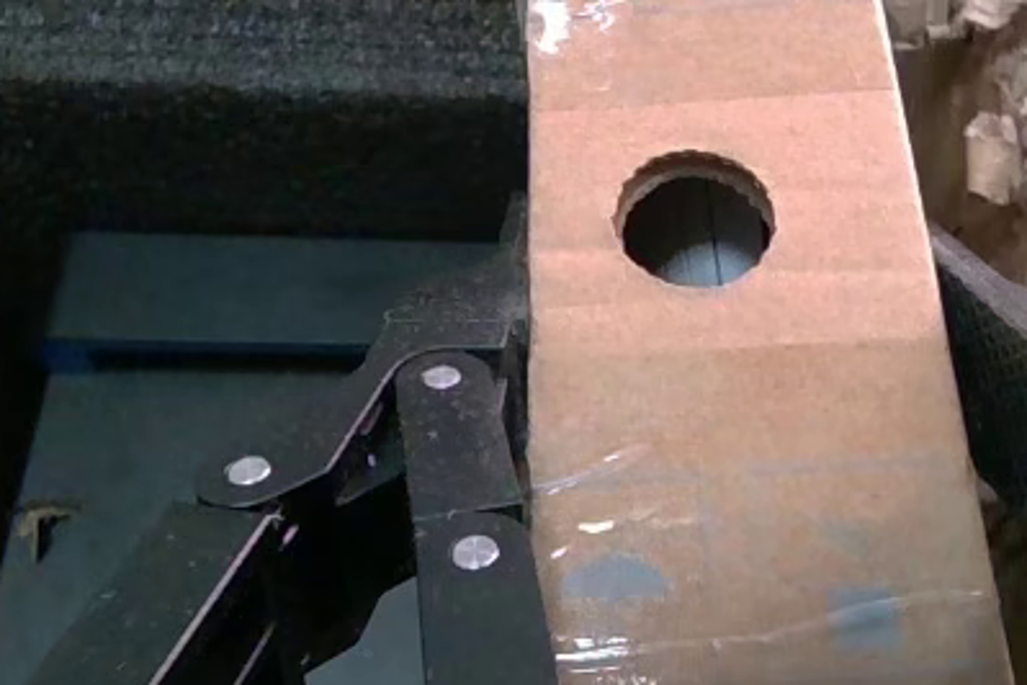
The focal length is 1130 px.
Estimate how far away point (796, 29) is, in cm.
14.7
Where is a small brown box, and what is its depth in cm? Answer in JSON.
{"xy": [721, 441], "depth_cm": 12.2}
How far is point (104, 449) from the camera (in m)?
0.357
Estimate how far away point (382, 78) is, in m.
0.328
